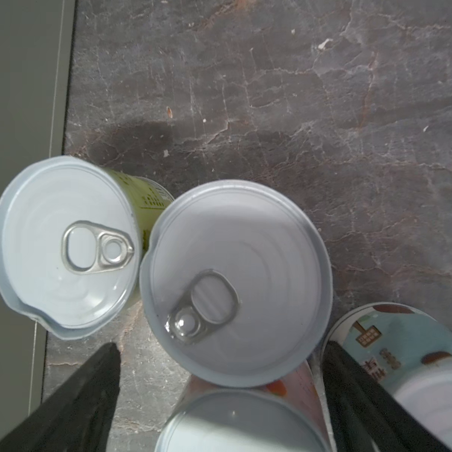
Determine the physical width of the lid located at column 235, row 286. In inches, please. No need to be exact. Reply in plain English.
In reality, the lid located at column 235, row 286 is 3 in wide.
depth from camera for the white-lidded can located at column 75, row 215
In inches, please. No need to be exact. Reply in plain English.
The white-lidded can located at column 75, row 215 lies at roughly 4 in from the camera.
